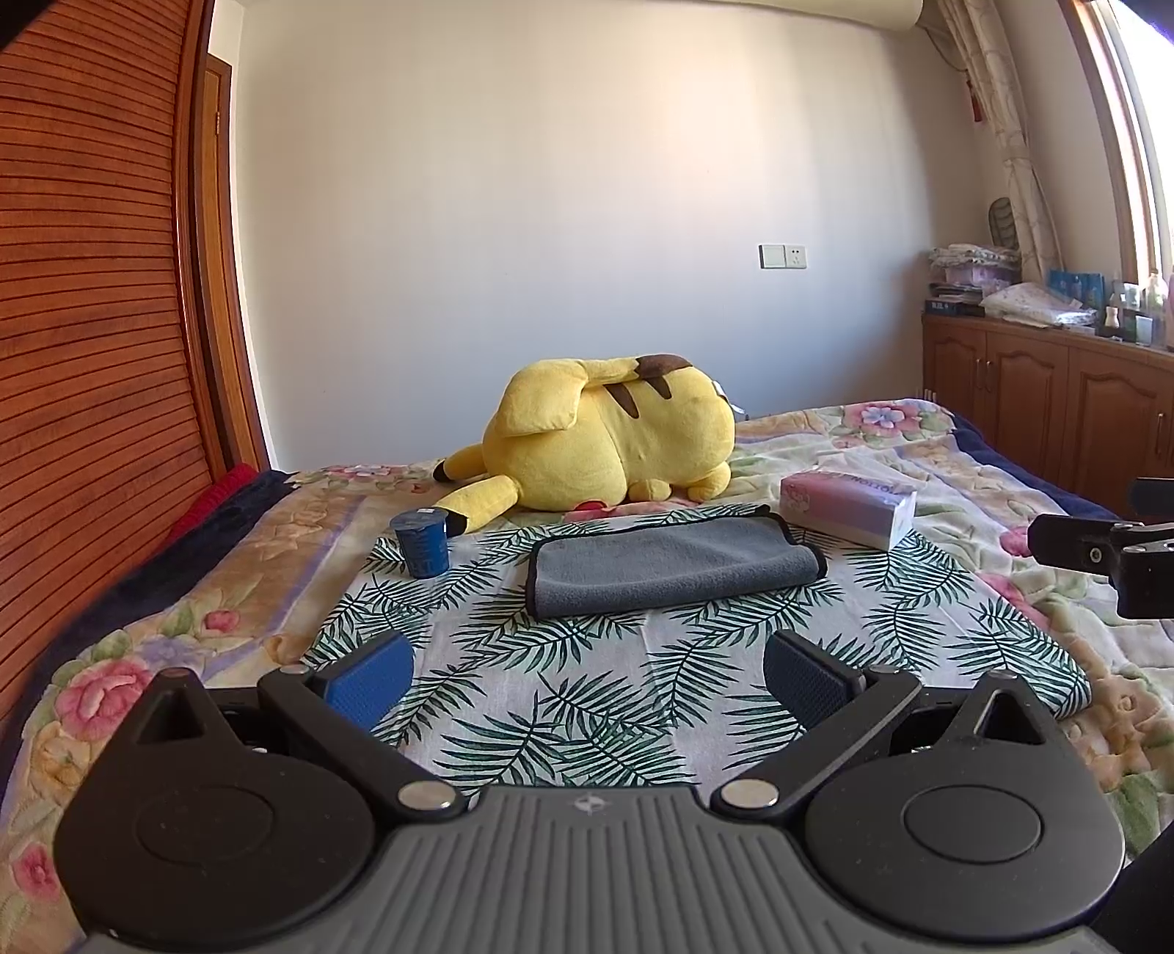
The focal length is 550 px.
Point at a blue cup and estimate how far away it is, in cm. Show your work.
Position in the image: (422, 534)
Edges: (416, 510), (430, 577)
Size in pixels = sqrt((430 - 416)**2 + (577 - 510)**2) = 68 px
Actual size ~ 7.8 cm
Distance = focal length * actual size / size in pixels = 550 * 7.8 / 68 = 63.1 cm
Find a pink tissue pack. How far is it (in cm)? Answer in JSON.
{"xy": [853, 508], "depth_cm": 56.8}
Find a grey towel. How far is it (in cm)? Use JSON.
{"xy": [646, 568], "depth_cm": 56.0}
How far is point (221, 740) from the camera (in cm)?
6.2
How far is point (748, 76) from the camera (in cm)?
139.6
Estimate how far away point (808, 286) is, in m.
1.678
